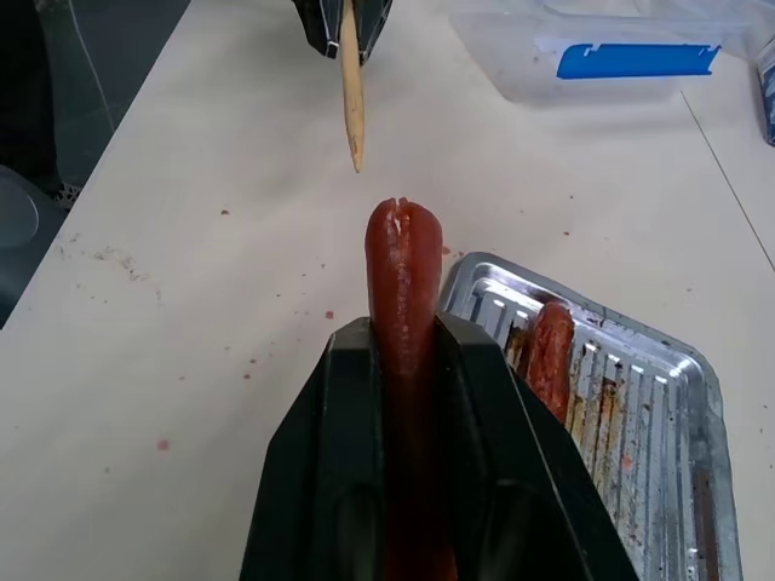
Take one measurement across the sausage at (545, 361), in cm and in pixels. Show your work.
True size ≈ 1.6 cm
Edges: (528, 360), (568, 363)
Size in pixels = sqrt((568 - 528)^2 + (363 - 360)^2) = 40 px
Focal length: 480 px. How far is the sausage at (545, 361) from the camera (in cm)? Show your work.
Distance = focal length * true size / size in pixels = 480 * 1.6 / 40 = 19.2 cm
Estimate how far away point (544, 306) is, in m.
0.224
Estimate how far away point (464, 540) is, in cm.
6.3
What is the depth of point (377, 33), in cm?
15.9
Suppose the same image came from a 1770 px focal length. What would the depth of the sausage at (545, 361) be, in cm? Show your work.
Distance = focal length * true size / size in pixels = 1770 * 1.6 / 40 = 70.8 cm
